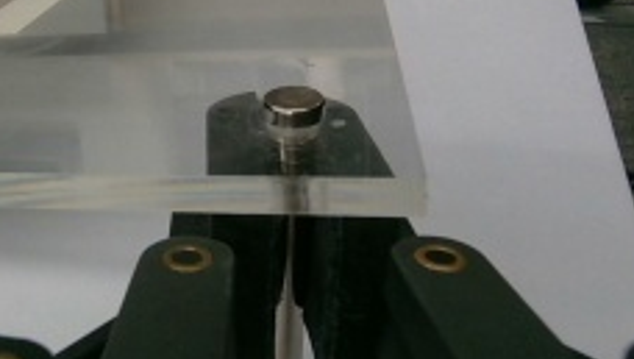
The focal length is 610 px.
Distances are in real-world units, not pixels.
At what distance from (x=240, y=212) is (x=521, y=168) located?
4.60 inches

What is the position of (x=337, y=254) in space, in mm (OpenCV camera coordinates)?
(2, 9, 78)

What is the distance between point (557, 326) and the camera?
147 millimetres

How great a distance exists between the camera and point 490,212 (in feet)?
0.55

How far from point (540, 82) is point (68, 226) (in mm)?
149

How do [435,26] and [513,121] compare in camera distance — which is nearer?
[513,121]

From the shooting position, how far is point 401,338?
0.07 meters

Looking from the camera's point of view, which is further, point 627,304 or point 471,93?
point 471,93

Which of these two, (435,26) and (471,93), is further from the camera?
(435,26)

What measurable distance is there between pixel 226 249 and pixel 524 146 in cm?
13.0

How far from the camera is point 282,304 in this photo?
0.277 ft

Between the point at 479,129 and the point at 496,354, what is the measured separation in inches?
5.21

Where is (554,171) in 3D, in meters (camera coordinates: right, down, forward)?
(0.063, -0.003, 0.175)

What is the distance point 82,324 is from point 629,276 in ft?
0.43

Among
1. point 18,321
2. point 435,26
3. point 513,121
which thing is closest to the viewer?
point 18,321

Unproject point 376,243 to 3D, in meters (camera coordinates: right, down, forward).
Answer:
(0.007, 0.008, 0.080)

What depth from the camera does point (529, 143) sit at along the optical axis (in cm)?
18.1

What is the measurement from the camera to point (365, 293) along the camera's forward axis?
79 millimetres

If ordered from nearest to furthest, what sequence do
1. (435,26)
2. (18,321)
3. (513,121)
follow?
(18,321) → (513,121) → (435,26)

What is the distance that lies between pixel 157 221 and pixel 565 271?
103mm

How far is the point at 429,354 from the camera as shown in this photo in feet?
0.21

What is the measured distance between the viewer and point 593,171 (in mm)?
175

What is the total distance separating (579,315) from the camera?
14.9 centimetres
